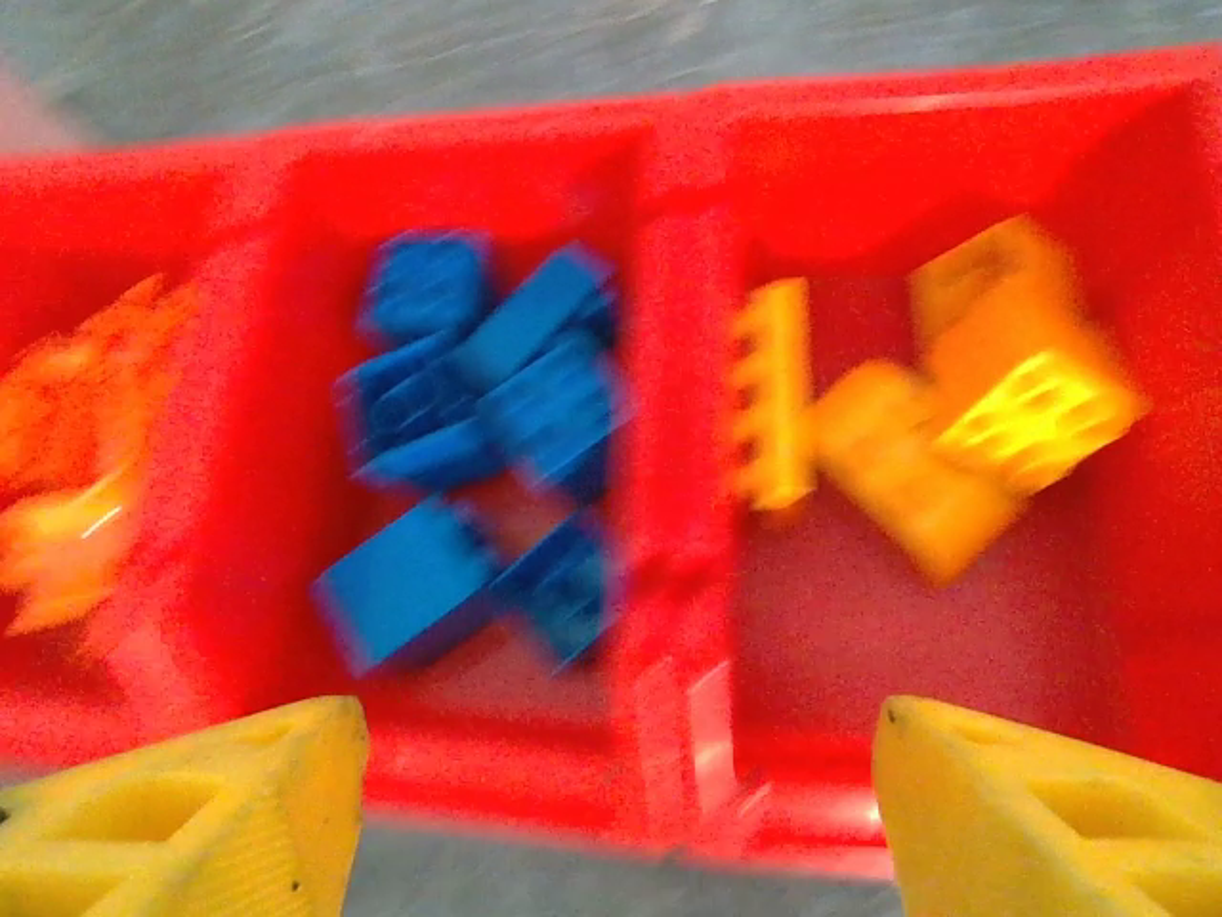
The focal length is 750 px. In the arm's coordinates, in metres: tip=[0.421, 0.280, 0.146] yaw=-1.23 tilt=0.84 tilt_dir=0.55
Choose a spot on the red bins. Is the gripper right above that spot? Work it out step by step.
Red bins: at (841, 633)
Going straight down, the gripper lands at: (685, 734)
Offset right in the image ≈ 0.035 m
Offset up in the image ≈ 0.027 m
Image right, in the arm's axes = (cos(yaw), sin(yaw)) = (cos(-1.23), sin(-1.23)) = (0.334, -0.942)
Image up, in the arm's axes = (-sin(yaw), cos(yaw)) = (0.942, 0.334)
Move = offset right × image right + offset up × image up = 0.035 × (0.334, -0.942) + 0.027 × (0.942, 0.334) = (0.037, -0.024) m
Goal = tip + move = (0.421, 0.280) + (0.037, -0.024) = (0.458, 0.256) m
Distance to move = √(0.037² + (-0.024)²) = 0.044 m
Lined up (within 0.02 m)? 0.044 ≥ 0.02, so no
